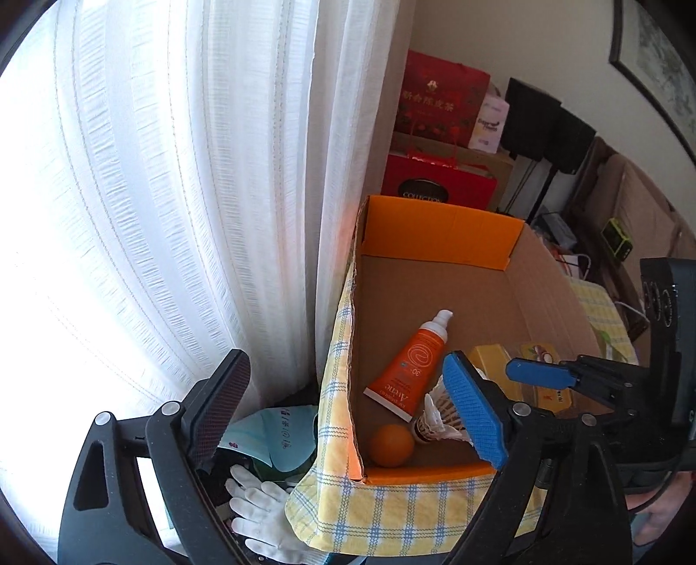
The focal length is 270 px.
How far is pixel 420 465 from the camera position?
0.192m

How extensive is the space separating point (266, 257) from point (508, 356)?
268 millimetres

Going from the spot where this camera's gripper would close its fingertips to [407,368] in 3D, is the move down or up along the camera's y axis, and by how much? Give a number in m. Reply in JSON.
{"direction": "down", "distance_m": 0.048}

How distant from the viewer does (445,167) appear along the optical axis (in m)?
0.506

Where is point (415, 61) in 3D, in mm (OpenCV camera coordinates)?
(149, -466, 419)

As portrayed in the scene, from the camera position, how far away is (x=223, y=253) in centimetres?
26.8

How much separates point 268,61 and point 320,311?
353mm

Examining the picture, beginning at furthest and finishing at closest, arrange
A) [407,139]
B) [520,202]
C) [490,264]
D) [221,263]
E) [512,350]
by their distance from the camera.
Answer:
[520,202] > [407,139] > [490,264] > [221,263] > [512,350]

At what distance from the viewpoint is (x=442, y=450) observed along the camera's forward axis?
20.2 centimetres

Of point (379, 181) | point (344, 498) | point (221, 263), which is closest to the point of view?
point (344, 498)

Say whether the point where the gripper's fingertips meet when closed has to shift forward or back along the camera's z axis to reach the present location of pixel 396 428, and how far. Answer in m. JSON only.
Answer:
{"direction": "forward", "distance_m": 0.056}

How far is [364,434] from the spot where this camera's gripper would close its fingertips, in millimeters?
132

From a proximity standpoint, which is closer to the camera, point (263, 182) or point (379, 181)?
point (263, 182)

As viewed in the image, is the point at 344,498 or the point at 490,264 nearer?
the point at 344,498

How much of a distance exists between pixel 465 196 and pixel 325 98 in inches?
18.17

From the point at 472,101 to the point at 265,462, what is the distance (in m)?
0.798

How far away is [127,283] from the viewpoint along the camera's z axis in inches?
6.08

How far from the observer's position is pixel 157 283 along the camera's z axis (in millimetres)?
177

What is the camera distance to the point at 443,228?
33.5 centimetres

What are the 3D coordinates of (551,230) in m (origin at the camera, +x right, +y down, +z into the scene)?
(0.848, -0.202, 0.854)

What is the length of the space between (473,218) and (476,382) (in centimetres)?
29.1

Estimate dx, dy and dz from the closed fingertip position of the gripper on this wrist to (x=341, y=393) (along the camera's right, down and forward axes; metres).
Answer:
(-0.002, 0.037, 0.028)

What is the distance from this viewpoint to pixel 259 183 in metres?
0.214

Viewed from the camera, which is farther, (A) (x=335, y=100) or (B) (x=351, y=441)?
(A) (x=335, y=100)

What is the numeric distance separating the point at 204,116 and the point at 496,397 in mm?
236

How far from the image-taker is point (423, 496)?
172 millimetres

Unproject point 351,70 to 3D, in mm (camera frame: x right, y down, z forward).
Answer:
(5, -176, 175)
